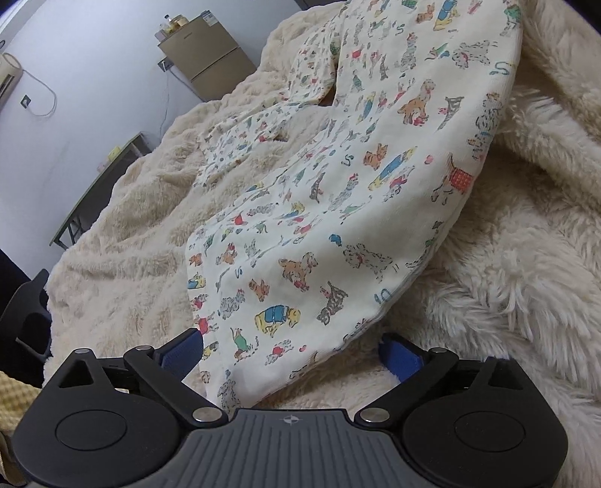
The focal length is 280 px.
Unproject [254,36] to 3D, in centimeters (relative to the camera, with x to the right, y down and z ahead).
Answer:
(-26.9, -171.0, 155.1)

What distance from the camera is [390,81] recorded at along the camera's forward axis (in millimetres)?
148

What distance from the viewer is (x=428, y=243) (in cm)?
10.1

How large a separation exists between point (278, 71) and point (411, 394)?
920mm

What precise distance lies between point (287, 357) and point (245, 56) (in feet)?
5.999

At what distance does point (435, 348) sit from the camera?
0.099 metres

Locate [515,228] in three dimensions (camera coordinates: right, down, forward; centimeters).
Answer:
(8.3, -1.5, 7.9)

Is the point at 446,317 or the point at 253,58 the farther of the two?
the point at 253,58

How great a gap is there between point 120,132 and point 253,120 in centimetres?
186.8

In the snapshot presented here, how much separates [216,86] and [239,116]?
48.59 inches

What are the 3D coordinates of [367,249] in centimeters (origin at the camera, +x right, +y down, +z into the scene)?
(3.3, -0.8, 11.9)

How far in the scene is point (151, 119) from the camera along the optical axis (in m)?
1.681

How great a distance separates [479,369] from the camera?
0.249ft

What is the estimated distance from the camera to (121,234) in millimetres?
507

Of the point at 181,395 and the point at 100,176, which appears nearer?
the point at 181,395

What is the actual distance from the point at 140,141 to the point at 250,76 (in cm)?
119.3

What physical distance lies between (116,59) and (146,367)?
2305 millimetres

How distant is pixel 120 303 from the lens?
0.351 metres

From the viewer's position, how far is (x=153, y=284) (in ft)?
1.107

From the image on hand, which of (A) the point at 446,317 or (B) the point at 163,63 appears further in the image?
(B) the point at 163,63

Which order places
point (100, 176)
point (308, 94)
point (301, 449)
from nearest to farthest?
point (301, 449)
point (308, 94)
point (100, 176)

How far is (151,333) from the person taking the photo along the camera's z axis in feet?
0.830

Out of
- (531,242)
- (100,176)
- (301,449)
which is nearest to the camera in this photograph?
(301,449)
